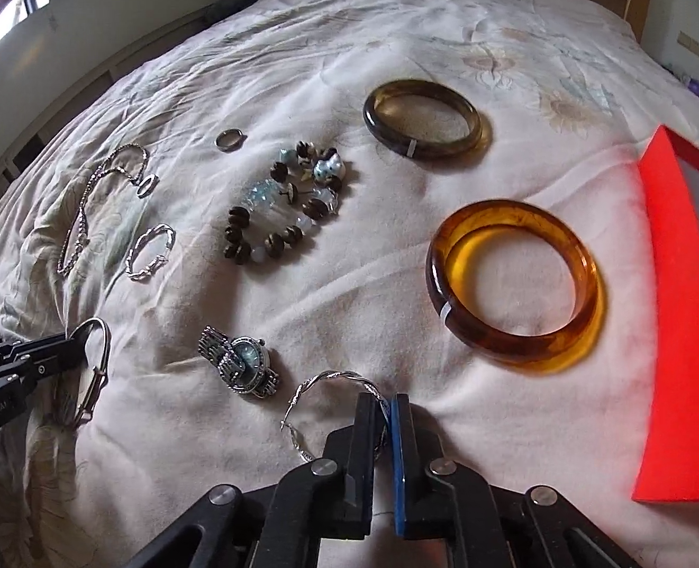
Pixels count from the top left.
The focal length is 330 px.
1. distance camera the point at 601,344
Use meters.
Approximately 0.098 m.
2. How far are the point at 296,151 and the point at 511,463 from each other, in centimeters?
Looks like 18.0 cm.
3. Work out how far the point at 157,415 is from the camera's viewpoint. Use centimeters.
I'd estimate 10.9 cm.
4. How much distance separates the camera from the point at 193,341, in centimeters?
That's 13.4 cm.
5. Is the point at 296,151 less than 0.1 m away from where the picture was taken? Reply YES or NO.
NO
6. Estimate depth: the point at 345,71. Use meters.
The depth is 0.235 m.
